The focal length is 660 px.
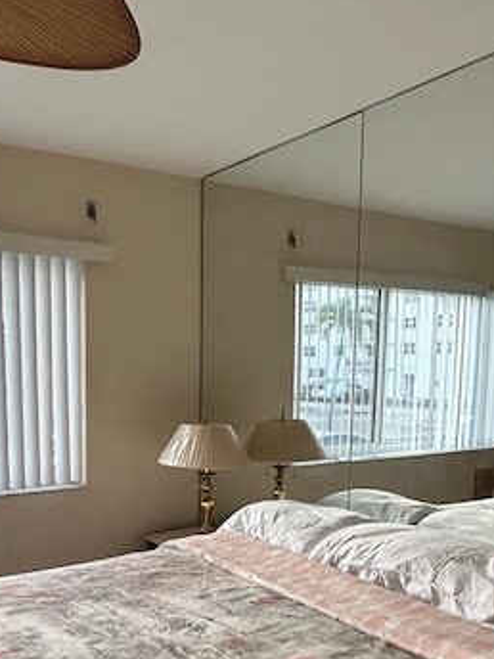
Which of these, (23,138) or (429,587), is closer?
(429,587)

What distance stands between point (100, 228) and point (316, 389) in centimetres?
129

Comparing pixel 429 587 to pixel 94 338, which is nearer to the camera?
pixel 429 587

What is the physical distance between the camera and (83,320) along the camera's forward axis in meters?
3.13

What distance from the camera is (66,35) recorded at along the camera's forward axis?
1.19 meters

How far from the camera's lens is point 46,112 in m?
2.65

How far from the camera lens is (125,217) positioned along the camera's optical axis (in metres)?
3.33

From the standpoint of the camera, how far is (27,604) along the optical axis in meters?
1.70

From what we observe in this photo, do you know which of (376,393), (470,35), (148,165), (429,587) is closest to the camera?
(429,587)

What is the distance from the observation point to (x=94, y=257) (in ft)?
10.3

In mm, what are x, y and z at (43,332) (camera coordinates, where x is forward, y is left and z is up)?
(3038, 970, -34)

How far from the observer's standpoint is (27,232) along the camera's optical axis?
9.79 feet

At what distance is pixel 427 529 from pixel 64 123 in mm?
2080

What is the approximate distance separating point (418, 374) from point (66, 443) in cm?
165

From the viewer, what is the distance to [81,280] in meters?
3.14

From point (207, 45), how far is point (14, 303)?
140 cm

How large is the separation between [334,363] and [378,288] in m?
0.37

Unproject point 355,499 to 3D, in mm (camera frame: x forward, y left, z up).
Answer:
(2712, -437, -725)

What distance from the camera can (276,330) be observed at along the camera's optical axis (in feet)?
10.6

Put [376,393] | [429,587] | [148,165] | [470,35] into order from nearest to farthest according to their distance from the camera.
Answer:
[429,587], [470,35], [376,393], [148,165]

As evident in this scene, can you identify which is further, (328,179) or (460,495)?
(328,179)

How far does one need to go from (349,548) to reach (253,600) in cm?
39

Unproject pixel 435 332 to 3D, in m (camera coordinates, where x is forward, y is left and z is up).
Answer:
(2.56, -0.67, -0.04)
